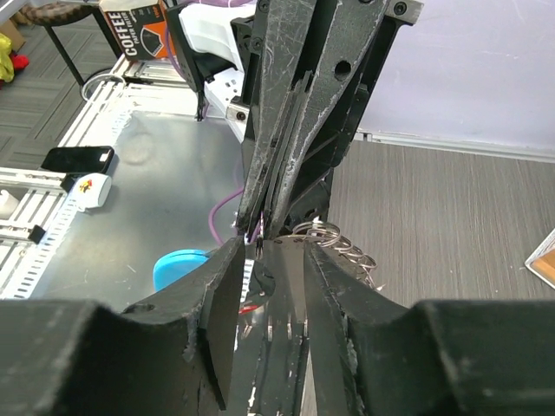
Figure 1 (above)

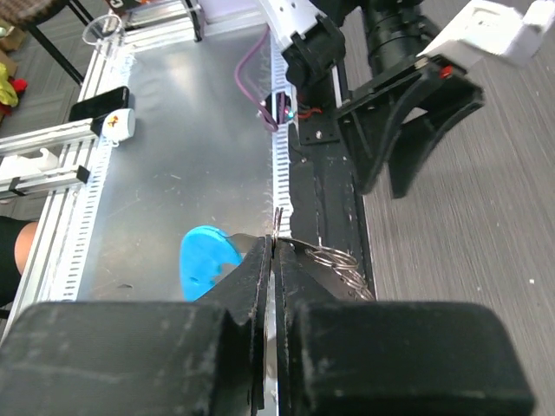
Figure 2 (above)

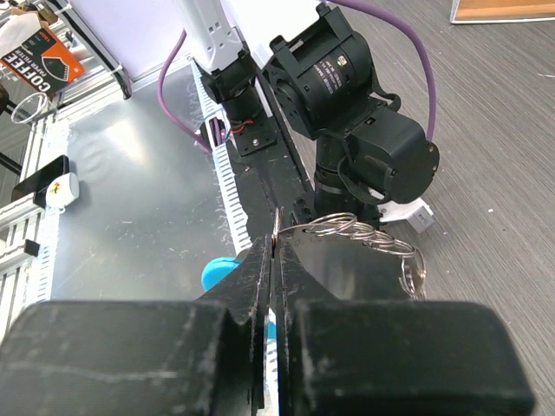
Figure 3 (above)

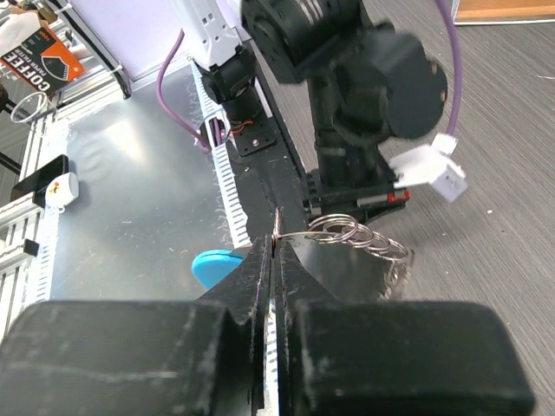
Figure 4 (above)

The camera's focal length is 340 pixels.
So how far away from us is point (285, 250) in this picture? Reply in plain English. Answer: That's 5.0 inches.
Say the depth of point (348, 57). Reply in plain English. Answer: I'd estimate 9.4 inches.
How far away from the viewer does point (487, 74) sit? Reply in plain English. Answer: I'd estimate 20.3 inches.
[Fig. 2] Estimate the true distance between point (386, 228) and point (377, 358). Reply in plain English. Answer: They're about 18.8 inches apart.
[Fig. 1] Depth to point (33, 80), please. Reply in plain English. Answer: It's 84.0 inches away.
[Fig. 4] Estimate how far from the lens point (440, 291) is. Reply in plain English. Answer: Around 15.3 inches.
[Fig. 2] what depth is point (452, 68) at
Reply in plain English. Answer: About 11.3 inches from the camera.
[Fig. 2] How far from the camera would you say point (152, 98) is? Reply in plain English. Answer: I'd estimate 28.4 inches.
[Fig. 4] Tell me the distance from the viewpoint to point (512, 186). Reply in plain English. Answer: Around 16.5 inches.
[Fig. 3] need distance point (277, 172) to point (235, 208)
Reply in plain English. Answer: Around 3.5 inches, point to point.
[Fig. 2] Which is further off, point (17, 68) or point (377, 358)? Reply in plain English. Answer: It would be point (17, 68).
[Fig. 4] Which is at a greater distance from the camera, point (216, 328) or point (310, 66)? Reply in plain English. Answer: Point (310, 66) lies farther out.
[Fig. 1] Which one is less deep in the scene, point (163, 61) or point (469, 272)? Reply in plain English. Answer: That's point (469, 272).
